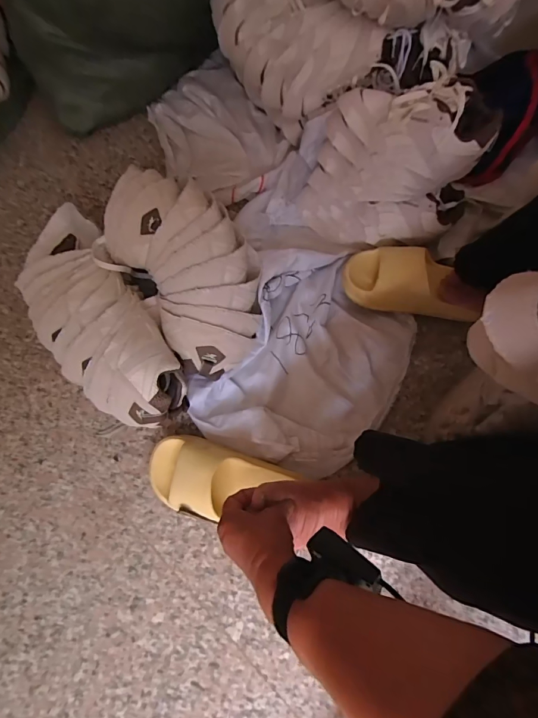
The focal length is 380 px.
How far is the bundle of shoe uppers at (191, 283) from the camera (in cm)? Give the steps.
Edge pixels: (126, 171), (248, 352)
Physical size ≈ 34.5 cm
Size in pixels = √((248 − 126)² + (352 − 171)²) = 218 px
Depth = focal length × physical size ÷ size in pixels = 380 × 34.5 ÷ 218 = 60.1 cm
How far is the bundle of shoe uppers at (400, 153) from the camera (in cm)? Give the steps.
Edge pixels: (325, 133), (498, 133)
Physical size ≈ 27.6 cm
Size in pixels = 498 − 325 = 173 px
Depth = focal length × physical size ÷ size in pixels = 380 × 27.6 ÷ 173 = 60.6 cm
